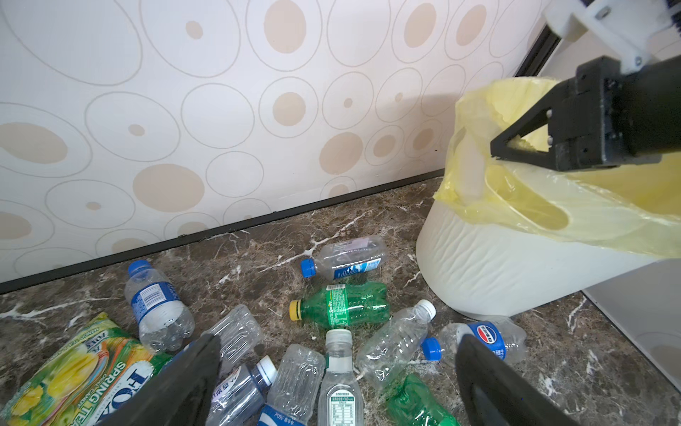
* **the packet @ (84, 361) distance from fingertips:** 43.7 cm
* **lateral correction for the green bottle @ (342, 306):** Right
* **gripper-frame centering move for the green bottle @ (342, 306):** 1.1 cm to the right, 19.8 cm down
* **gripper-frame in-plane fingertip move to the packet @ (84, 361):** 34.3 cm to the left, 22.7 cm down
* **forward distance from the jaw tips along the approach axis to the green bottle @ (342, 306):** 20.7 cm
